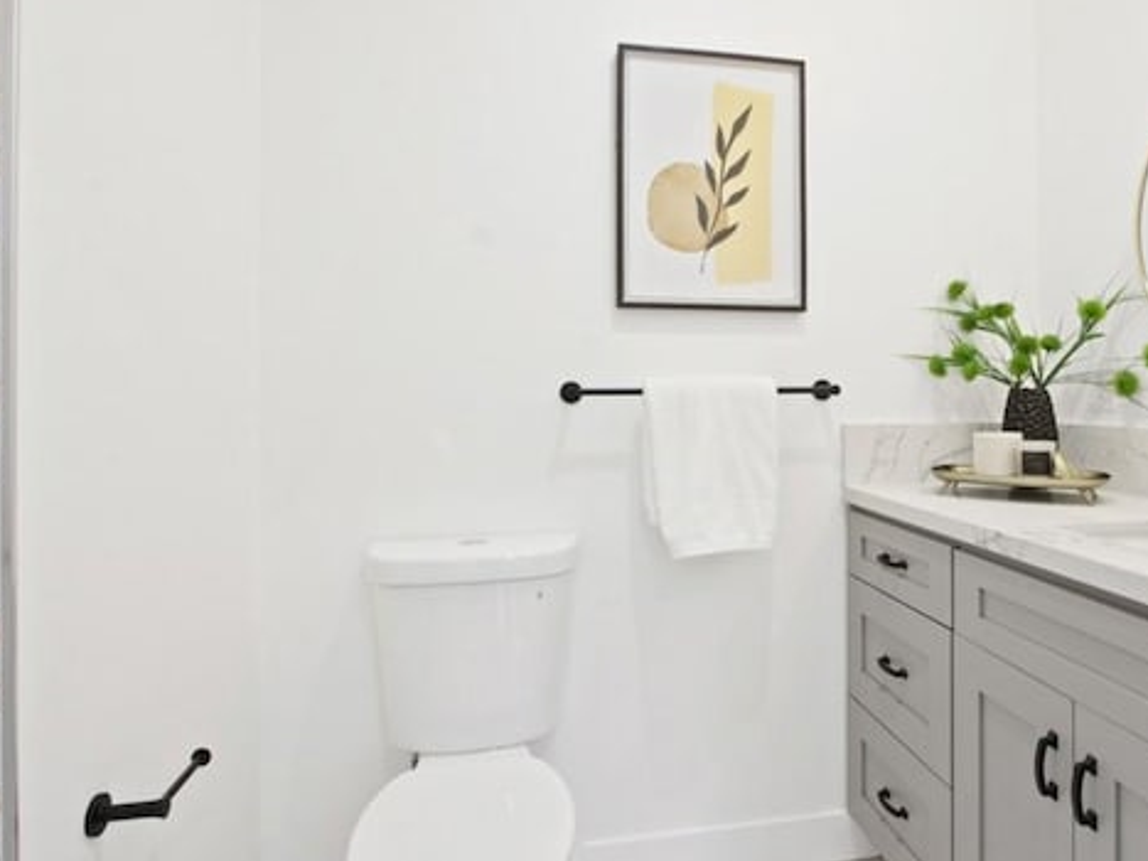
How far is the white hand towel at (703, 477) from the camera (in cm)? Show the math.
Endpoints: (711, 376), (711, 555)
Real size ≈ 37.1 cm
Apparent size = 555 − 376 = 179 px
Focal length ≈ 710 px
Distance from the camera = focal length × real size / apparent size = 710 × 37.1 / 179 = 147.2 cm
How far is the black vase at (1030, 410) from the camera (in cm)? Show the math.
Endpoints: (1001, 418), (1057, 418)
Real size ≈ 11.9 cm
Apparent size = 1057 − 1001 = 56 px
Distance from the camera = focal length × real size / apparent size = 710 × 11.9 / 56 = 150.9 cm
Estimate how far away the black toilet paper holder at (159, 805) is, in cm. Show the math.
Endpoints: (83, 819), (211, 761)
Real size ≈ 16.9 cm
Apparent size = √((211 − 83)² + (819 − 761)²) = 141 px
Distance from the camera = focal length × real size / apparent size = 710 × 16.9 / 141 = 85.1 cm
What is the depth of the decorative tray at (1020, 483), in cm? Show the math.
Endpoints: (932, 476), (1105, 485)
Real size ≈ 34.0 cm
Apparent size = √((1105 − 932)² + (485 − 476)²) = 173 px
Distance from the camera = focal length × real size / apparent size = 710 × 34.0 / 173 = 139.5 cm
